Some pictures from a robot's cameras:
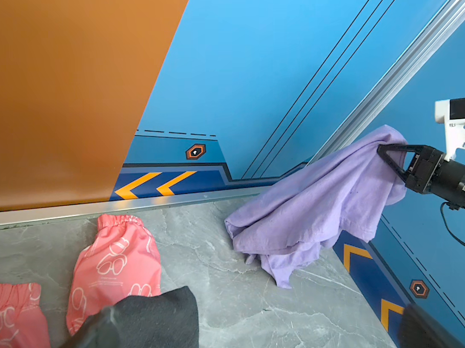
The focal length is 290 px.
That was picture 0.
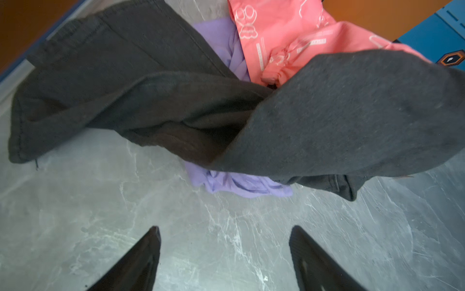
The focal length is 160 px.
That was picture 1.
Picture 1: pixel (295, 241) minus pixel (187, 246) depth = -0.133m.
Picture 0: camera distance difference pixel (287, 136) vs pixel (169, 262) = 0.183m.
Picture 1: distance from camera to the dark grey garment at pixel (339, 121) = 0.125m.
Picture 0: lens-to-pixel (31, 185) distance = 0.476m.
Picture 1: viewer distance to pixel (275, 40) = 0.278m.
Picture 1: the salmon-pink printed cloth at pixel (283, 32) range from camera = 0.276m.
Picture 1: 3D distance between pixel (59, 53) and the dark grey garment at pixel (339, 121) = 0.354m.
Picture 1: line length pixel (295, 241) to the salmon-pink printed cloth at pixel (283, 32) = 0.298m.
